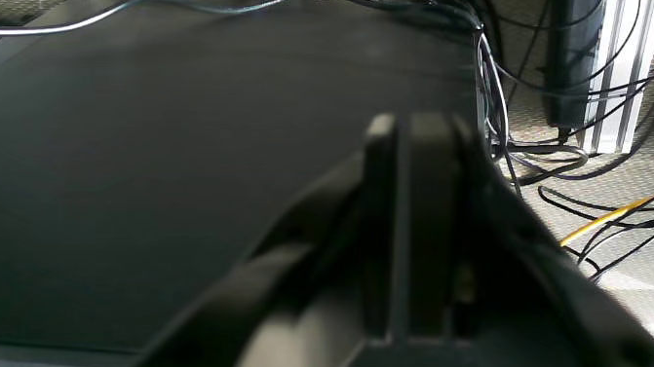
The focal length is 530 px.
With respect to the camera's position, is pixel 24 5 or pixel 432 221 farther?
pixel 24 5

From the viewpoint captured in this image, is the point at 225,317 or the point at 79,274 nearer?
the point at 225,317

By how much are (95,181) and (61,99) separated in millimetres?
130

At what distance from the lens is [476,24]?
540 millimetres

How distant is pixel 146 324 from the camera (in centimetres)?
27.2

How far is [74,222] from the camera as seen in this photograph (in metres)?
0.341

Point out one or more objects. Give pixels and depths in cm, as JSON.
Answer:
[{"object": "large black computer case", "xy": [76, 149], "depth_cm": 40.4}]

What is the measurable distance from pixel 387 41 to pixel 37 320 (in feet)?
1.238

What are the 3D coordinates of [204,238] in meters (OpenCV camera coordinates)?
(-0.067, 0.031, 0.318)

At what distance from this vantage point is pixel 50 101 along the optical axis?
0.467 metres

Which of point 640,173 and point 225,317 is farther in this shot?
point 640,173

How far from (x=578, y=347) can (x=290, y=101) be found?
1.285ft

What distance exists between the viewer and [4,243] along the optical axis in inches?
13.06

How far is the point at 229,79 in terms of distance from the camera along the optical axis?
0.477m

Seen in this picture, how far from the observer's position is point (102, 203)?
0.352 metres

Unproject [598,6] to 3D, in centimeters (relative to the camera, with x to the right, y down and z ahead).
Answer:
(28.5, -18.7, 51.6)

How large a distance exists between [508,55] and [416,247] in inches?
22.50

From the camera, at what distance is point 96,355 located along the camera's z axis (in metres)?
0.264
